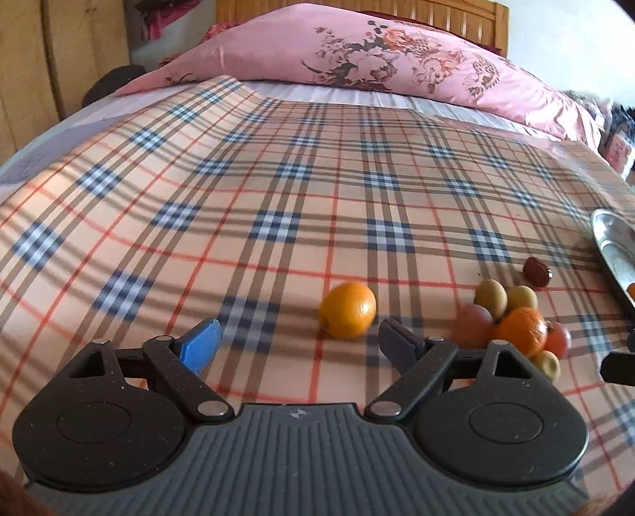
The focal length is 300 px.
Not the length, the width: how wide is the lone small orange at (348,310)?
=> 3.5cm
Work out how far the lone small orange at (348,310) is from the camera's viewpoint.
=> 16.4cm
